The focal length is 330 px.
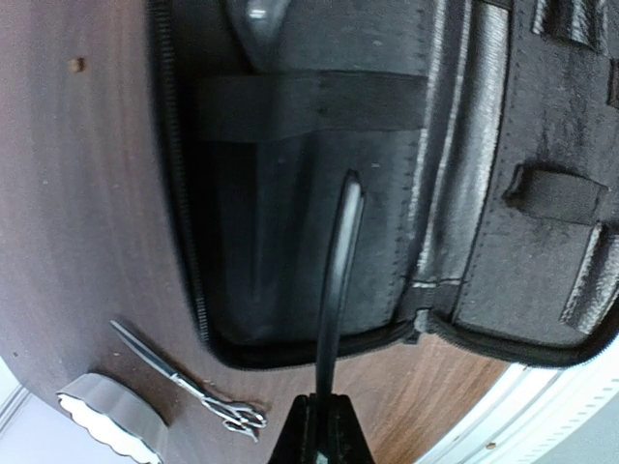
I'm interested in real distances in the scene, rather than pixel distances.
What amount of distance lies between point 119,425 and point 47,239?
0.18 m

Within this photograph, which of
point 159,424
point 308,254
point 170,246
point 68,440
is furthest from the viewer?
point 68,440

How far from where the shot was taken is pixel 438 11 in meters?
0.08

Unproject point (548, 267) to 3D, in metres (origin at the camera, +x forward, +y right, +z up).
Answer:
(0.117, 0.101, -0.011)

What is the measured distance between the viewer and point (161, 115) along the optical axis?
81 mm

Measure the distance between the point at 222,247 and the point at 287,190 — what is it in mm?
31

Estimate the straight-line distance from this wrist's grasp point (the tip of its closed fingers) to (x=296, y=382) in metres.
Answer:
0.12

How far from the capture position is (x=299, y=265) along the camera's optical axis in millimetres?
124

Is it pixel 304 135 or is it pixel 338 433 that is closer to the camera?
pixel 338 433

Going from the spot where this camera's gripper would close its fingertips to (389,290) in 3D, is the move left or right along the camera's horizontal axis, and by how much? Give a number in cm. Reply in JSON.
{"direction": "right", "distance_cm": 3.1}

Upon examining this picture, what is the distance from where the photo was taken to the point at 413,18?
0.282 feet

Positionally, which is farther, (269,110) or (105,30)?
(105,30)

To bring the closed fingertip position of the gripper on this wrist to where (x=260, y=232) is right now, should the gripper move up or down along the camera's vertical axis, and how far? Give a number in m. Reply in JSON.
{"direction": "up", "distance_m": 0.056}

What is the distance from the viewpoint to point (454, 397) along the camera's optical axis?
0.19 metres

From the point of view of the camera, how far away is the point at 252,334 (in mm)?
134

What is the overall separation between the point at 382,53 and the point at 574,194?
8.6 cm

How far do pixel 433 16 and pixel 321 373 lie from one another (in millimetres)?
117

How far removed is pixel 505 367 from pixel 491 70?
169 millimetres

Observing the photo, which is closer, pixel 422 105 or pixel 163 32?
pixel 163 32

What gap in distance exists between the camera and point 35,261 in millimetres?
207

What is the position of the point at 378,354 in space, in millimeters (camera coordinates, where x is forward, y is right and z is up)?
(178, 35, -65)

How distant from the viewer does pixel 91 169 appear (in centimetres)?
15.0

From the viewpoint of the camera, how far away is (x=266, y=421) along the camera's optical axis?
0.23 metres

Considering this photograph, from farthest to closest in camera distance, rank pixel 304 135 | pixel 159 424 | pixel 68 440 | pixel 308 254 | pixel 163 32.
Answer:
pixel 68 440
pixel 159 424
pixel 308 254
pixel 304 135
pixel 163 32

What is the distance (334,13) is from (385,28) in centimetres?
1.7

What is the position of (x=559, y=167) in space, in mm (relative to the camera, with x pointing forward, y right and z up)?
(99, 92, 28)

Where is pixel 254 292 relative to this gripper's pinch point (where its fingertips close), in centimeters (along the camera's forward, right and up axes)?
(3.1, -2.5, 3.3)
